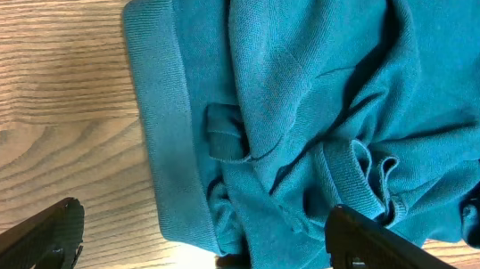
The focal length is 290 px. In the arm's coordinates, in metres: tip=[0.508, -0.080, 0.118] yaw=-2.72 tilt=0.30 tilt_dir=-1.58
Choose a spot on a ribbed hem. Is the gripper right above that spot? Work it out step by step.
Ribbed hem: at (179, 129)
Spot straight below the gripper: (186, 131)
Offset right in the image: about -0.005 m
Offset up in the image: about 0.002 m
Image right, in the arm's axes = (cos(yaw), sin(yaw)) = (cos(-2.72), sin(-2.72)) = (-0.912, -0.409)
Image up, in the arm's axes = (-sin(yaw), cos(yaw)) = (0.409, -0.912)
Move = offset right * image right + offset up * image up = -0.005 * (-0.912, -0.409) + 0.002 * (0.409, -0.912) = (0.005, 0.000) m
New position = tip + move = (0.508, -0.080) + (0.005, 0.000) = (0.513, -0.080) m
Distance to move = sqrt(0.005^2 + 0.000^2) = 0.005 m
Lined up (within 0.02 m)? 0.005 < 0.02, so yes
